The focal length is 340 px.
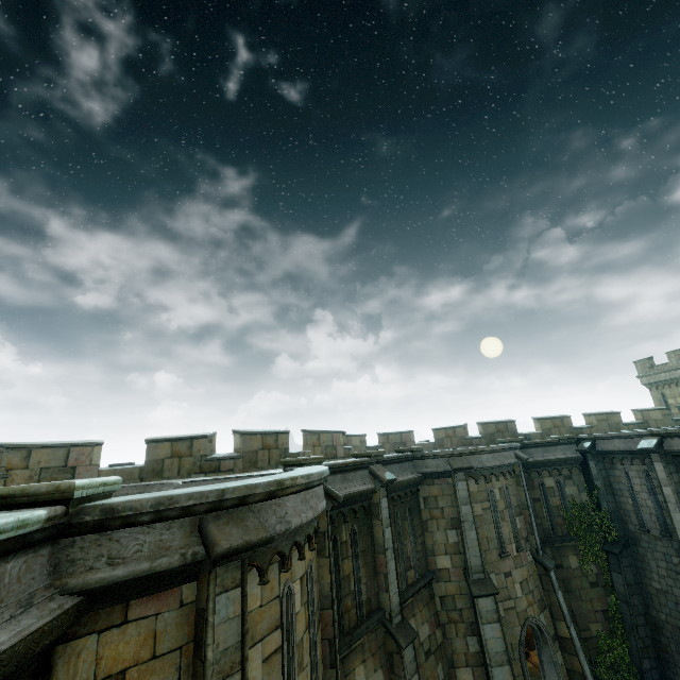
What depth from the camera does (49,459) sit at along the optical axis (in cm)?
1053

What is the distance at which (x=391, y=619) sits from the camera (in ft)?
34.3

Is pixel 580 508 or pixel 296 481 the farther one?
pixel 580 508

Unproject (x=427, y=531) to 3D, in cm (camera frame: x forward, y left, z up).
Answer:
(1392, -359, -785)

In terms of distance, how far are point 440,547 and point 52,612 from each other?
13.8m

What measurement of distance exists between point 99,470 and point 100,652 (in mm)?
9369

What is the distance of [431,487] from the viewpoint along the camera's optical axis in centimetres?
1439

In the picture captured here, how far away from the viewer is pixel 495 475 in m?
14.9

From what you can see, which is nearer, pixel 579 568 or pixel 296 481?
pixel 296 481

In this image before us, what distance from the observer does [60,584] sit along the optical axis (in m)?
3.46

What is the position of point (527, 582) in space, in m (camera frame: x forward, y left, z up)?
(13.92, -7.68, -9.94)

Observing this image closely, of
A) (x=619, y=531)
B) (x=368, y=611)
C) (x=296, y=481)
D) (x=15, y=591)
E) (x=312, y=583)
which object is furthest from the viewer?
(x=619, y=531)

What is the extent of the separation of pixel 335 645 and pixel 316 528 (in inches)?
95.7

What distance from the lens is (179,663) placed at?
4.05 m

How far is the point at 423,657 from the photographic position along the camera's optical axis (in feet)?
37.7

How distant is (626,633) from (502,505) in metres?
8.25

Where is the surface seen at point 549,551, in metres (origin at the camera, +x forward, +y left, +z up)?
(16.27, -10.04, -10.14)

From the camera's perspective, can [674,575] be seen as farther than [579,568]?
No

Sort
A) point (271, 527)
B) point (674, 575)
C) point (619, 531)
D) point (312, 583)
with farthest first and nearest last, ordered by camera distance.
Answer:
point (619, 531)
point (674, 575)
point (312, 583)
point (271, 527)

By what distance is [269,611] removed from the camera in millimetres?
5188

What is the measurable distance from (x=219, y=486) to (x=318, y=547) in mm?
4092

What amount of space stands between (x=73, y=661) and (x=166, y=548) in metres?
1.21

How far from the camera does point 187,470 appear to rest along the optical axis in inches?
469
